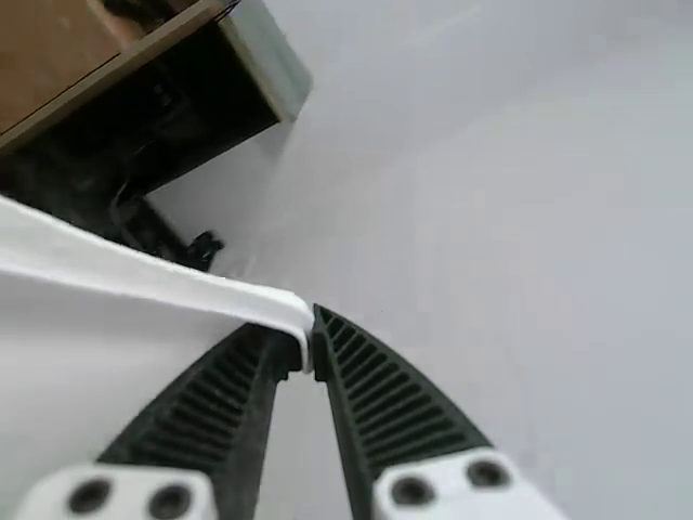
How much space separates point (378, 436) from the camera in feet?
0.297

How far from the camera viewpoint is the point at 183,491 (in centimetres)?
7.3

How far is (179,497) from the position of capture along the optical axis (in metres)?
0.074

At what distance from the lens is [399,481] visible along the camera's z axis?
0.251 feet

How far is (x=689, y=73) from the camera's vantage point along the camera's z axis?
0.531 meters
